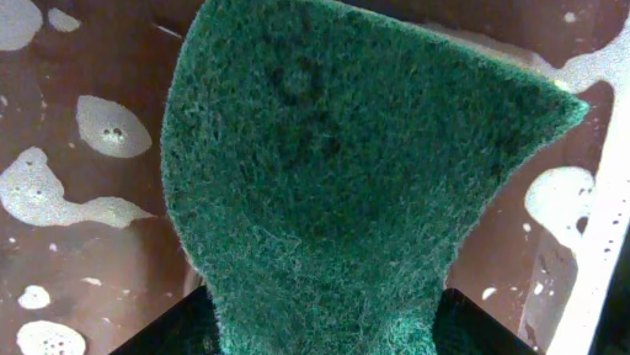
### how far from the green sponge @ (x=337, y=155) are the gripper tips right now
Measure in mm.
About 42 millimeters straight-line.

